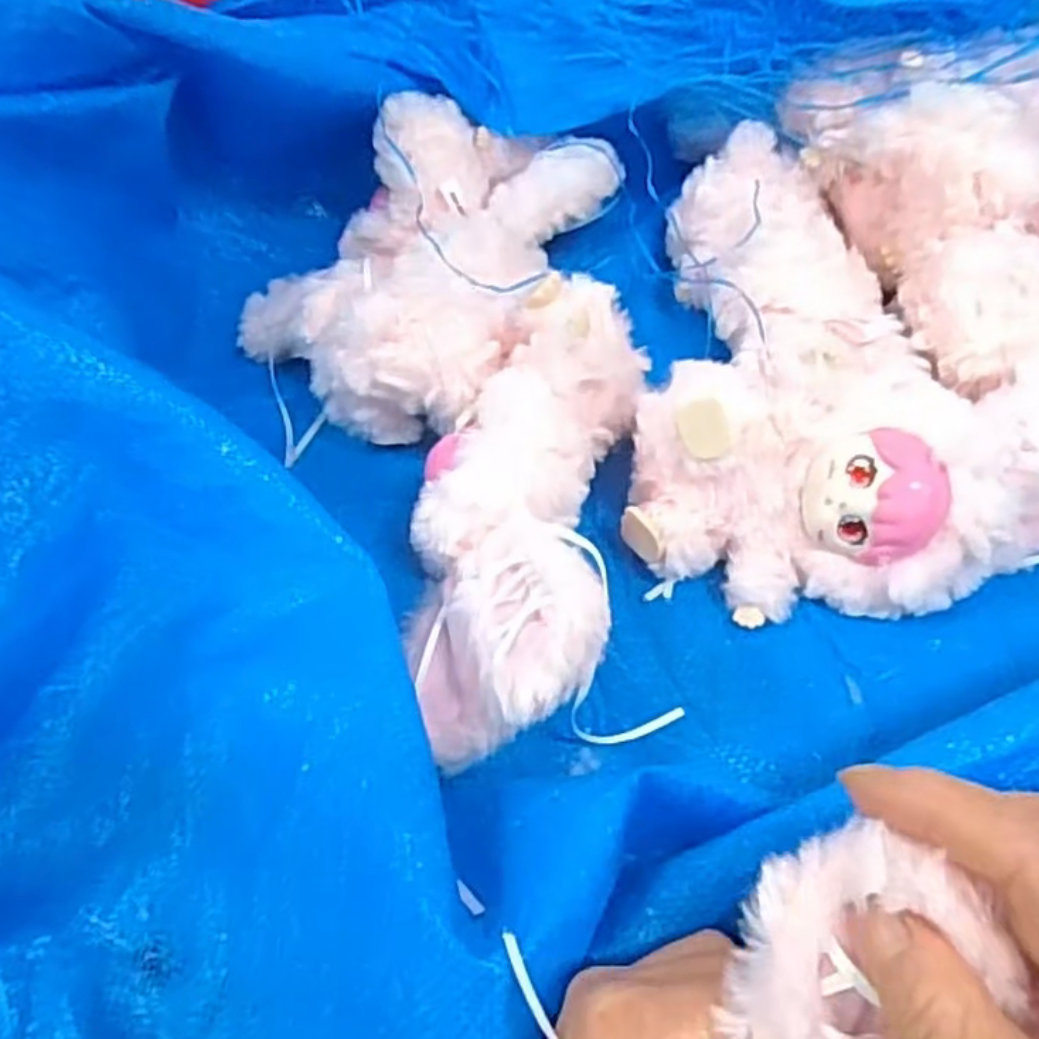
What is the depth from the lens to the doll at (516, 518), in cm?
39.6
